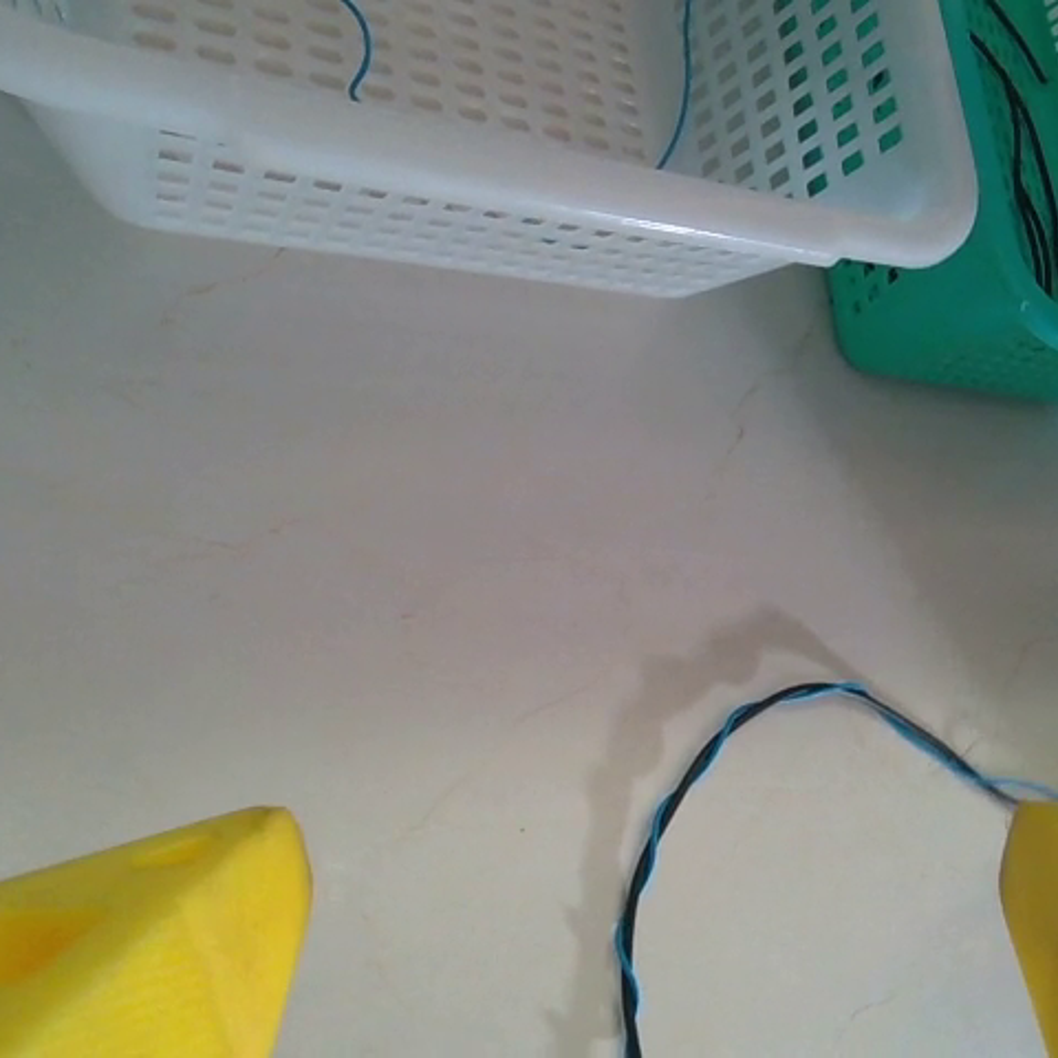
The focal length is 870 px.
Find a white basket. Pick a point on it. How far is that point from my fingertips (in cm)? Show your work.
Where the fingertips would meet: at (655, 850), depth ~ 9.4 cm
White basket: at (221, 137), depth ~ 14.9 cm
Forward = object depth - fingertip depth = 14.9 - 9.4 = 5.5 cm
Right of the fingertips ~ -7.4 cm
Down from the fingertips ~ -10.3 cm
Total distance = sqrt(forward**2 + right**2 + down**2) = sqrt(5.5**2 + (-7.4)**2 + (-10.3)**2) = 13.8 cm
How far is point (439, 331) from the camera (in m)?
0.274
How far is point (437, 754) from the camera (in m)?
0.242
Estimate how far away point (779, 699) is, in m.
0.303
